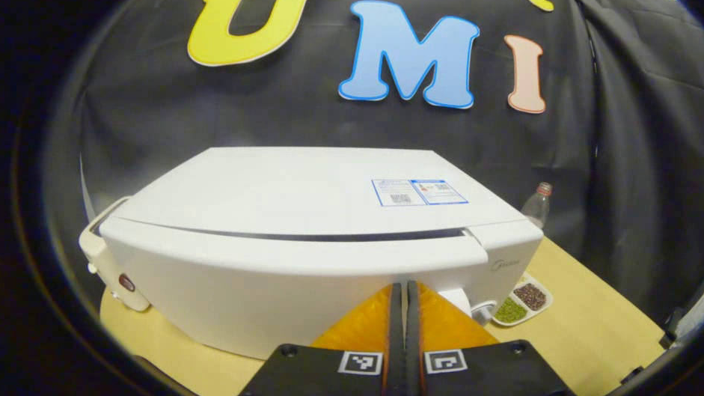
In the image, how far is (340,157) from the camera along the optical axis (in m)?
0.348

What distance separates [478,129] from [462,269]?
56.5 cm

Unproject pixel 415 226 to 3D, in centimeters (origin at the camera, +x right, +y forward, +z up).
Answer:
(5.0, 18.3, -2.6)

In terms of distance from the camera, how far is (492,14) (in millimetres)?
414

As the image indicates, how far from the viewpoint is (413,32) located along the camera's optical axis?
44.8 cm

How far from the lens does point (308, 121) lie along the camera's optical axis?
52.0 cm

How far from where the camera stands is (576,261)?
408 mm

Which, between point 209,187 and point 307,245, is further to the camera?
point 209,187

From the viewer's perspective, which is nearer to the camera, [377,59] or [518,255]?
[518,255]

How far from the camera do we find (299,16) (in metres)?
0.382

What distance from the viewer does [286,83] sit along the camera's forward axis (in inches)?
18.55

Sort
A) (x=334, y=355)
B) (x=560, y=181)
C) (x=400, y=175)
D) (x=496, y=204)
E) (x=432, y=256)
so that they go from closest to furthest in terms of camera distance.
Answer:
1. (x=334, y=355)
2. (x=432, y=256)
3. (x=496, y=204)
4. (x=400, y=175)
5. (x=560, y=181)

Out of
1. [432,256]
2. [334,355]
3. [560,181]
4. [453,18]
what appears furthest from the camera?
[560,181]

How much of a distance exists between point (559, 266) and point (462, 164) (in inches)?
16.74

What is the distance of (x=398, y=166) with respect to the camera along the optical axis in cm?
31.7

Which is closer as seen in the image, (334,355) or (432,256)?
(334,355)

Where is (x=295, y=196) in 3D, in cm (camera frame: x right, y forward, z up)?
(-5.5, 22.7, 0.1)

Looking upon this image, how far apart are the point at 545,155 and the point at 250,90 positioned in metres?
0.879

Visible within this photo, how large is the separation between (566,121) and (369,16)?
741mm

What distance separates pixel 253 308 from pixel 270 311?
1.4 cm

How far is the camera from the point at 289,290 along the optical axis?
0.151 m

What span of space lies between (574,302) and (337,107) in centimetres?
75.4

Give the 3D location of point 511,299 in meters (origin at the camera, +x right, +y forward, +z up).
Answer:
(0.295, 0.352, -0.236)
